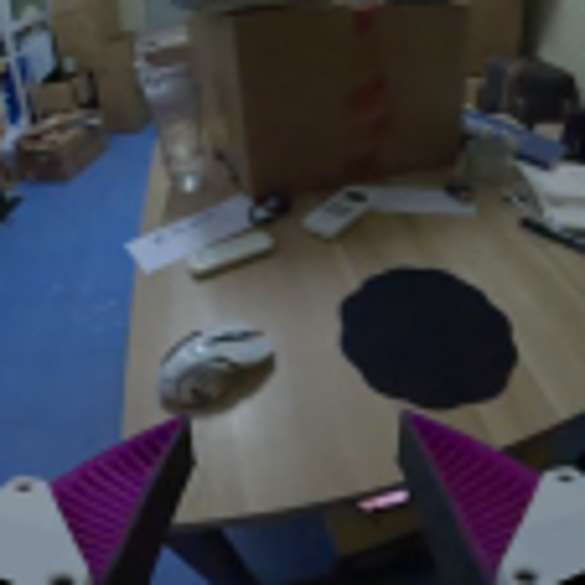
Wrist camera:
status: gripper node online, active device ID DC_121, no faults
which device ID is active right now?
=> DC_121
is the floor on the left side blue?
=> Yes, the floor on the left is blue.
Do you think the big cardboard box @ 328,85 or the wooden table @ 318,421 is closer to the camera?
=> The wooden table sits closer.
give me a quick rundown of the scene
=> A two-fingered gripper with purple ribbed pads is facing a light wooden table. A grey-white mouse and a black wavy-edged mat are on the near part, with papers, a remote-like device and a big cardboard box further back. The floor to the left is blue, with more boxes in the background.
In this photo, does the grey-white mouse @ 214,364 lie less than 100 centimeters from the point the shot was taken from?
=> yes
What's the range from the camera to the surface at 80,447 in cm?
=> Its depth is about 118.6 centimeters.
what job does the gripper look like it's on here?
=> Probably moving the mouse onto the black mat
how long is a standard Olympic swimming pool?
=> An Olympic swimming pool is 50 metres long.
